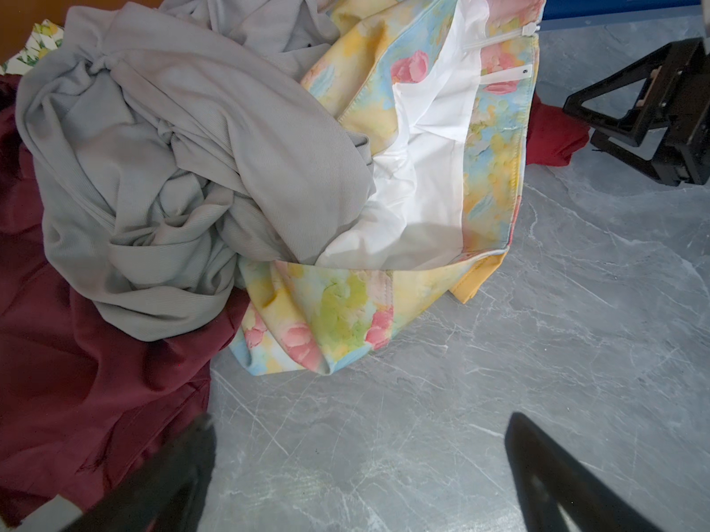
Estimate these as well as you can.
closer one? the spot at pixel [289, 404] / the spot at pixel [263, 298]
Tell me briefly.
The spot at pixel [263, 298], I think.
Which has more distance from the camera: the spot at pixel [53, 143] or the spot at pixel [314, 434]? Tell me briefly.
The farther one is the spot at pixel [314, 434].
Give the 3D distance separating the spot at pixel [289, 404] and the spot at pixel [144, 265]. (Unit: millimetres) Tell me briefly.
My estimate is 158 millimeters.
